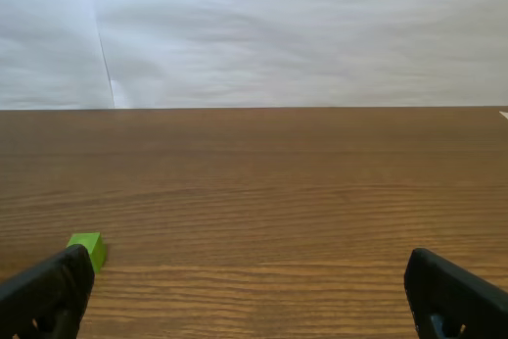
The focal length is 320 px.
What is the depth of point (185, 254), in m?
0.321
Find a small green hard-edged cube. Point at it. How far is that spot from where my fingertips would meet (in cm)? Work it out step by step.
Where the fingertips would meet: at (248, 264), depth ≈ 9.9 cm
Small green hard-edged cube: at (86, 237), depth ≈ 30.6 cm
Ahead = object depth - fingertip depth = 30.6 - 9.9 = 20.7 cm
Right of the fingertips ≈ -15.4 cm
Down from the fingertips ≈ 3.8 cm
Distance = √(ahead² + right² + down²) = √(20.7² + (-15.4)² + 3.8²) = 26.1 cm
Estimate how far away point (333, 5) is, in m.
0.532
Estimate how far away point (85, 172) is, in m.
0.439
